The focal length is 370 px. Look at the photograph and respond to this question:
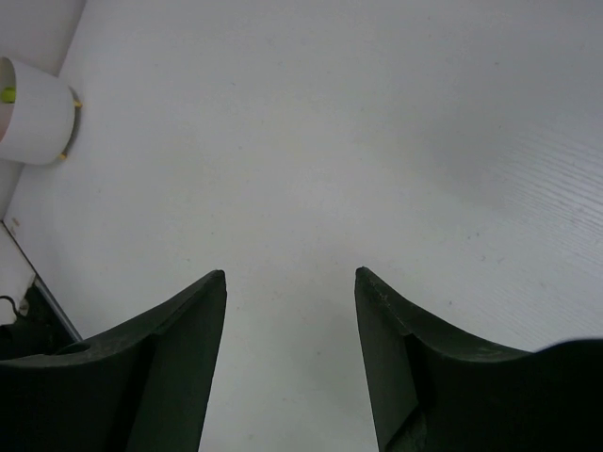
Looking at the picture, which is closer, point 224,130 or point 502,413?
point 502,413

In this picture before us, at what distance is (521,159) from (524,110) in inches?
1.50

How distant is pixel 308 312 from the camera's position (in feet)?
1.180

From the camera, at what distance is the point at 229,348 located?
404 mm

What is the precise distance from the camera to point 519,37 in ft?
0.943

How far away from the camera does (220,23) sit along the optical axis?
1.482ft

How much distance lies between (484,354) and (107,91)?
0.638m

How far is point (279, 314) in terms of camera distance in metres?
0.375

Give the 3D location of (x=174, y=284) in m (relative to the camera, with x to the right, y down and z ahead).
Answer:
(-0.157, 0.068, 0.453)

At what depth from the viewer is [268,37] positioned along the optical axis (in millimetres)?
412

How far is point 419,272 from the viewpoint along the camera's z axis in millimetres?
311

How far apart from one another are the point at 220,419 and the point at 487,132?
0.385 metres

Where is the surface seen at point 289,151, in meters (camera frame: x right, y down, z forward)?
(-0.014, -0.080, 0.386)

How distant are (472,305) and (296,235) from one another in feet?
0.561

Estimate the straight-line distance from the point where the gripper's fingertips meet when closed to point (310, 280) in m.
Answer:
0.215

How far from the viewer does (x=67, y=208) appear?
590 millimetres

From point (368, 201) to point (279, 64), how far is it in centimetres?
18.7

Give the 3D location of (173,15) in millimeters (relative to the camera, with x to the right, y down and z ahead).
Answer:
(-175, -288, 498)

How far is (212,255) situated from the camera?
0.426 meters

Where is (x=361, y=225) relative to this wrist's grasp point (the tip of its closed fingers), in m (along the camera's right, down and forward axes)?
(0.058, -0.022, 0.191)

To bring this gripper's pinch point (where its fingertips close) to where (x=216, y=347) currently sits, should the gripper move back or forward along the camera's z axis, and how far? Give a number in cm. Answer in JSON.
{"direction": "back", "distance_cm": 1.9}

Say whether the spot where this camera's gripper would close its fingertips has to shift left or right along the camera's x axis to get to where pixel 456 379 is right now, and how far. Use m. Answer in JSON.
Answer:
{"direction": "right", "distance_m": 0.026}

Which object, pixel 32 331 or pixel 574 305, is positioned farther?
pixel 32 331

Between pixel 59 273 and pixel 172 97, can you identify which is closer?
pixel 172 97

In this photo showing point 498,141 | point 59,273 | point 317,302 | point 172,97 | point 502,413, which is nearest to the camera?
point 502,413

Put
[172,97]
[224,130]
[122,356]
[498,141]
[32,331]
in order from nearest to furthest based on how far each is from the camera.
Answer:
[122,356], [498,141], [224,130], [172,97], [32,331]

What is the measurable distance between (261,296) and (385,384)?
302 millimetres
